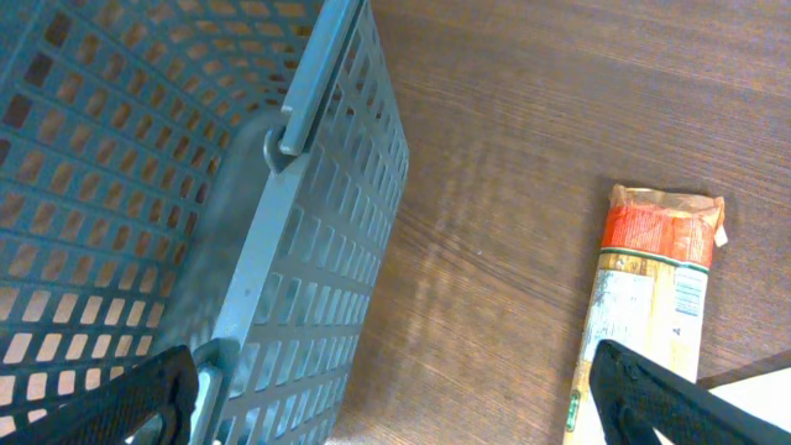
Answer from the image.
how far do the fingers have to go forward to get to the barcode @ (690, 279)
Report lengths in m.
0.21 meters
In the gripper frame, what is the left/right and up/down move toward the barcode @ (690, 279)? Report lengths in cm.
24 centimeters right and 11 centimeters down
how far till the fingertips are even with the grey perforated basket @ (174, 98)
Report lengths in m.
0.34 meters
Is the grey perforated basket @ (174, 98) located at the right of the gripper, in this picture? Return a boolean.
false
